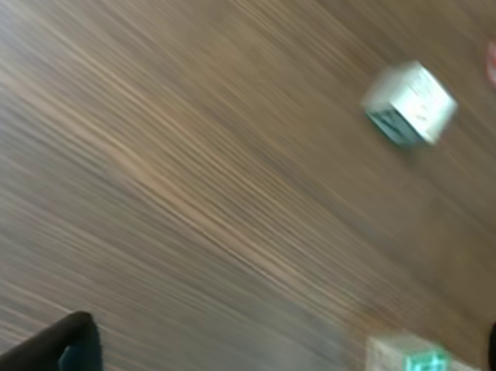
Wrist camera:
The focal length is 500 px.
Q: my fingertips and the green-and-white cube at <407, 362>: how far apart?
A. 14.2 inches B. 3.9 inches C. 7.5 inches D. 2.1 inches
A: C. 7.5 inches
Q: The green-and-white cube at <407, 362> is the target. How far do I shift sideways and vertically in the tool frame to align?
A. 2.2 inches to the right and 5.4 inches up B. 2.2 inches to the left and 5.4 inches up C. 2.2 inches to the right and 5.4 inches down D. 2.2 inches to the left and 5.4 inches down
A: C. 2.2 inches to the right and 5.4 inches down
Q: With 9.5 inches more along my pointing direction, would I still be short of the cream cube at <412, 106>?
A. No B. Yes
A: A. No
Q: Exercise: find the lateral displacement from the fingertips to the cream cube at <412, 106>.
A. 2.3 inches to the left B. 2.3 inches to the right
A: B. 2.3 inches to the right
